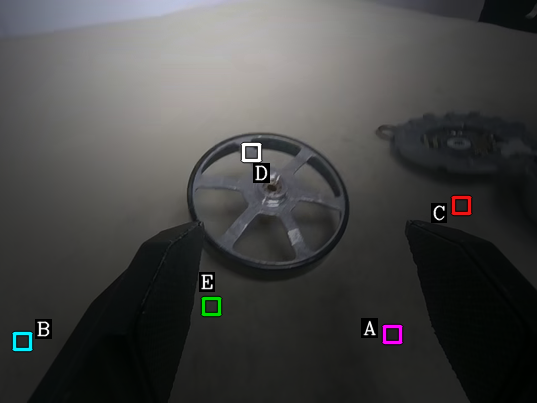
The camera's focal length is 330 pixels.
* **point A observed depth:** 0.134 m
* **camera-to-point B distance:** 0.128 m
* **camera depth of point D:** 0.164 m
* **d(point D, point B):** 0.124 m
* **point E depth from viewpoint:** 0.143 m
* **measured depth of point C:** 0.192 m
